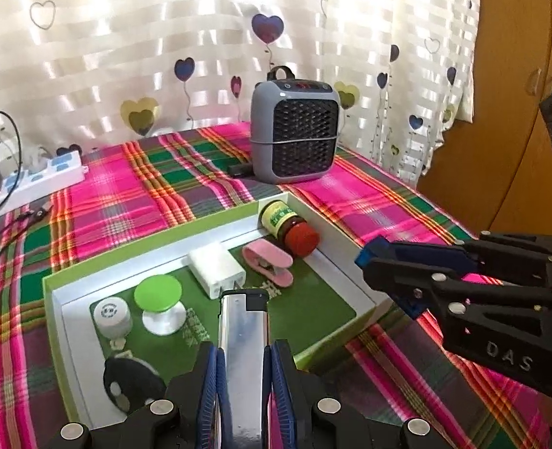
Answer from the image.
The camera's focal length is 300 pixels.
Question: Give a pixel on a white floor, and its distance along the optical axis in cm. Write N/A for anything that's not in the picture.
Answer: N/A

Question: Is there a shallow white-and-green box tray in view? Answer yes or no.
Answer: yes

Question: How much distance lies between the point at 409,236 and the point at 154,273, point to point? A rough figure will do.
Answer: 28 cm

